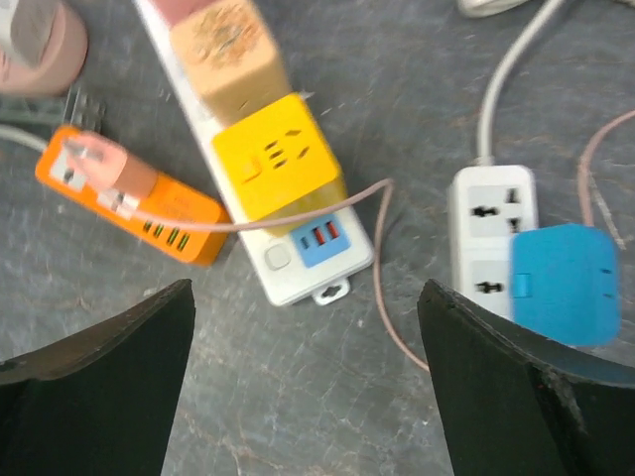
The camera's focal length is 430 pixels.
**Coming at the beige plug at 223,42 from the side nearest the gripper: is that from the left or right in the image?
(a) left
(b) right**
(b) right

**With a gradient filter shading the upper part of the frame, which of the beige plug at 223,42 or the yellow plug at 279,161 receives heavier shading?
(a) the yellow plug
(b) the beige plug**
(b) the beige plug

